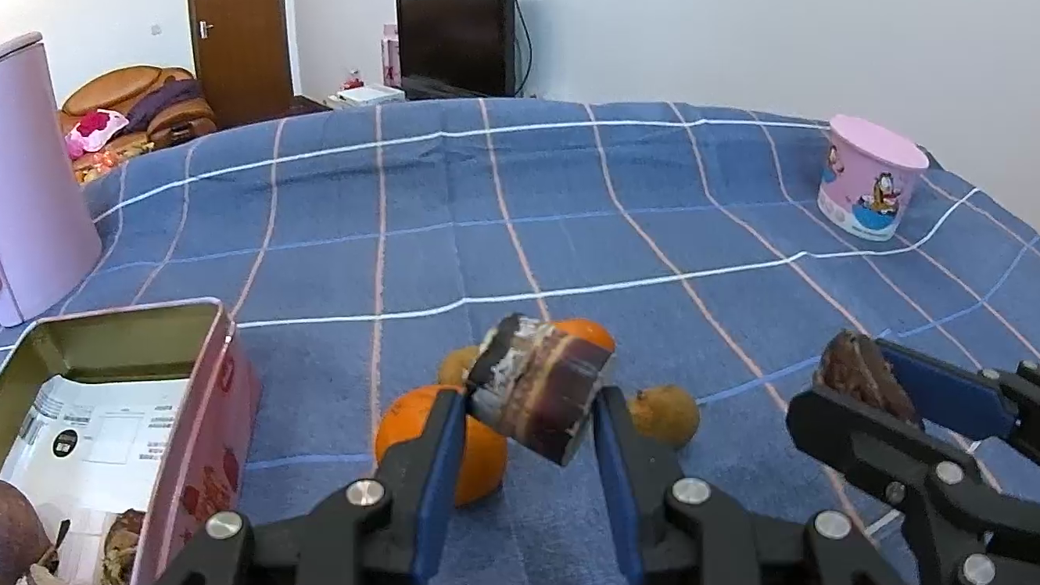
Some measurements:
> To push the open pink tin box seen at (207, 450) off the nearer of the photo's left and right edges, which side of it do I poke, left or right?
Right
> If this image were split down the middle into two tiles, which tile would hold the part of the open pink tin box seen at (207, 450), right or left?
Left
